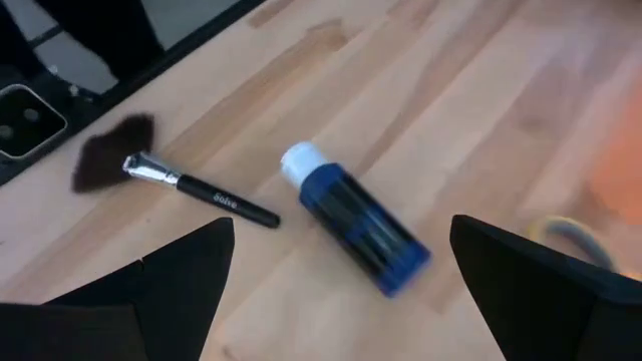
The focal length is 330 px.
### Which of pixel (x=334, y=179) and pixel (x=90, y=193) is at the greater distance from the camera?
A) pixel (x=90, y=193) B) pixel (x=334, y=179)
A) pixel (x=90, y=193)

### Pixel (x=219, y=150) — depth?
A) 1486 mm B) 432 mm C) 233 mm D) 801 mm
C) 233 mm

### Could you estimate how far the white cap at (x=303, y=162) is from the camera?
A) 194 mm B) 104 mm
A) 194 mm

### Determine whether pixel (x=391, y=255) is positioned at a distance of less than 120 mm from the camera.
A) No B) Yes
A) No

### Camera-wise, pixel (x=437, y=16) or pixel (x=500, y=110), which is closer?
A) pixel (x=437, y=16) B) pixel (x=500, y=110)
B) pixel (x=500, y=110)

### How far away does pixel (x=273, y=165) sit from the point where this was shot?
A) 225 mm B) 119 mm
A) 225 mm

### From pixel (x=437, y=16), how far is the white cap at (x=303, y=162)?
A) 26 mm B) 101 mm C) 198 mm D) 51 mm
C) 198 mm

